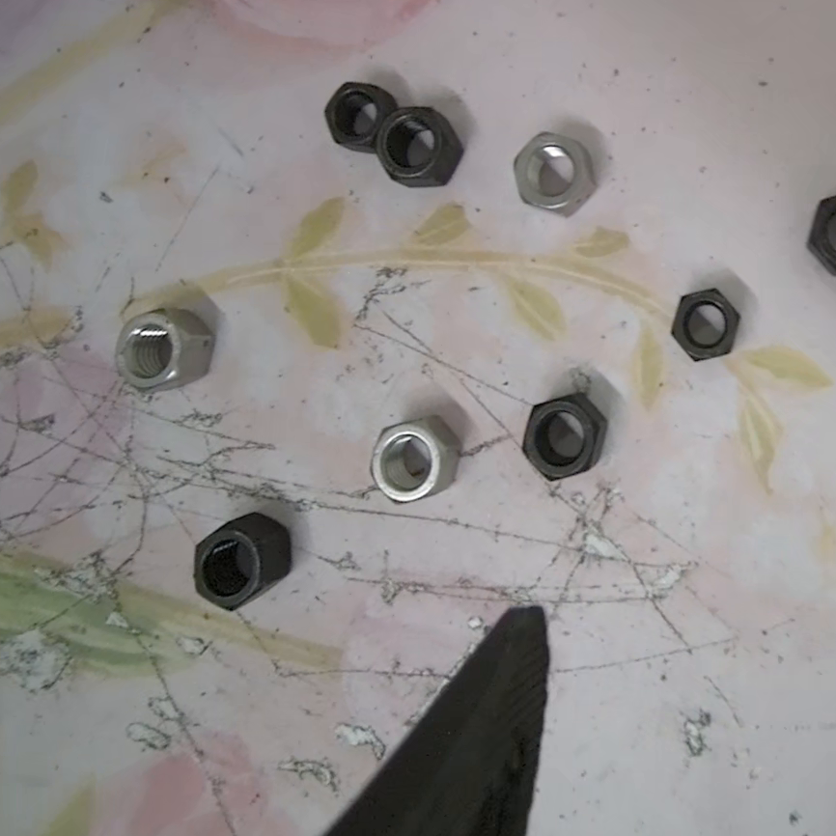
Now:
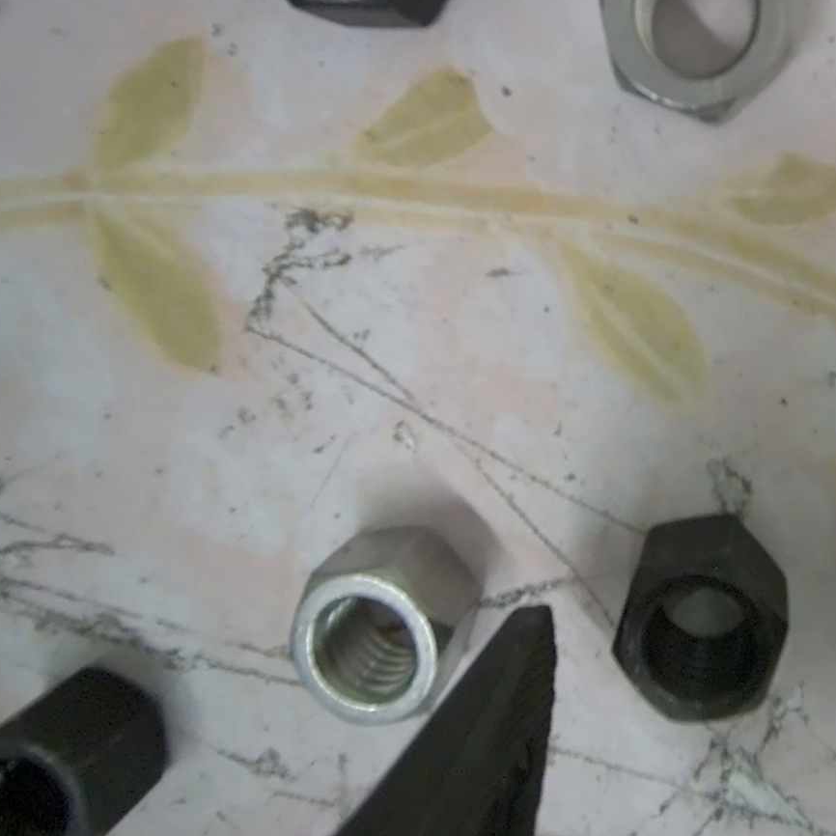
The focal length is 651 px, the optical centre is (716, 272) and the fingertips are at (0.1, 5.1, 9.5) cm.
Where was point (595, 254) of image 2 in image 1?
[516, 277]
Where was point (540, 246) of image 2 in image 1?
[492, 275]
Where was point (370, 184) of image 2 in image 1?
[416, 254]
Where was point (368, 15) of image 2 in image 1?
[421, 182]
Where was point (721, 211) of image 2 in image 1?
[571, 253]
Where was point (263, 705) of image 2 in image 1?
[345, 526]
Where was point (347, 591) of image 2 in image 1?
[399, 432]
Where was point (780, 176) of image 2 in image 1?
[595, 236]
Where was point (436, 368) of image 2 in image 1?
[443, 335]
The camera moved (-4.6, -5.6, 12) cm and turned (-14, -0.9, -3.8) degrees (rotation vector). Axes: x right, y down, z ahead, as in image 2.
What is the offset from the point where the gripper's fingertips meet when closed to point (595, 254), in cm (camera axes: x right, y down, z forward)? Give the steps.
Match in image 1: (516, 277)
Lens distortion: small
With the camera's turn undone = (516, 277) rotated by (14, 0.9, 3.8) degrees = (527, 102)
Parallax in y = 102 - 254 = -152 px
Pixels from centre = 102 - 272 = -170 px
Depth = (focal length · move down - pixels from centre · move ahead) / parallax = (651 · (-5.6) - (-170) · 12) / (-152) = (-3645.6 - (-2040)) / (-152) = -1605.6 / (-152) = 10.6 cm
Right of the camera = (x - centre x) · depth / focal length = (595 - 716) · 10.6 / 651 = -2.0 cm
Down from the camera = (y - centre y) · depth / focal length = (254 - 272) · 10.6 / 651 = -0.3 cm
From the fingertips = (right, down, depth) - fingertips = (-2.0, -0.3, 10.6) - (0.1, 5.1, 9.5) = (-2.1, -5.4, 1.1) cm
Would closing now pinch that exact spot? no
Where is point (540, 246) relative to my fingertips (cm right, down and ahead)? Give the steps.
Match in image 1: (492, 275)
Lens distortion: small
With the camera's turn undone = (492, 275) rotated by (14, 0.9, 3.8) degrees = (502, 98)
Parallax in y = 98 - 246 = -148 px
Pixels from centre = 98 - 272 = -174 px
Depth = (focal length · move down - pixels from centre · move ahead) / parallax = (651 · (-5.6) - (-174) · 12) / (-148) = (-3645.6 - (-2088)) / (-148) = -1557.6 / (-148) = 10.5 cm
Right of the camera = (x - centre x) · depth / focal length = (540 - 716) · 10.5 / 651 = -2.8 cm
Down from the camera = (y - centre y) · depth / focal length = (246 - 272) · 10.5 / 651 = -0.4 cm
From the fingertips = (right, down, depth) - fingertips = (-2.8, -0.4, 10.5) - (0.1, 5.1, 9.5) = (-2.9, -5.5, 1.0) cm
Would closing now pinch that exact spot? no
